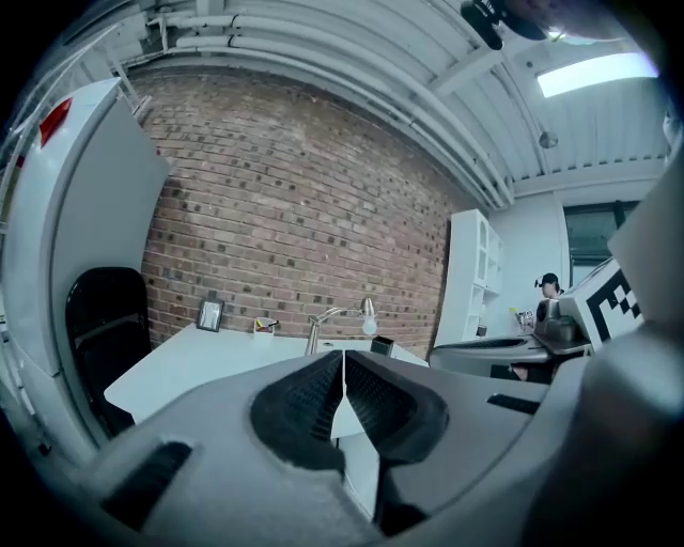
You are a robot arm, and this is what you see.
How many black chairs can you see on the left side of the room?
There is one black chair.

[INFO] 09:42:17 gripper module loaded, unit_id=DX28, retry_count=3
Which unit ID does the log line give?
The unit ID is DX28.

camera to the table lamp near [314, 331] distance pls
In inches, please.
That's 16.0 inches.

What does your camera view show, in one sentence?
It shows a room with a brick wall, a white desk with a lamp on it, and tall white cabinets, seen past a gripper with dark, ridged fingers.

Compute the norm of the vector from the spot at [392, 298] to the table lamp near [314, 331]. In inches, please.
My estimate is 32.4 inches.

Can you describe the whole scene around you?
A gripper with dark, ridged fingers fills the foreground, facing a white desk against a brick wall, with a lamp, a framed item and a small holder on the desk. A black chair and a tall pale cabinet stand on the left, and a white shelving unit and a person in a dark cap are on the right. Pipes run along the white ceiling, which has a bright light panel.

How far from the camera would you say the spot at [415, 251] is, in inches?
It's about 47.1 inches away.

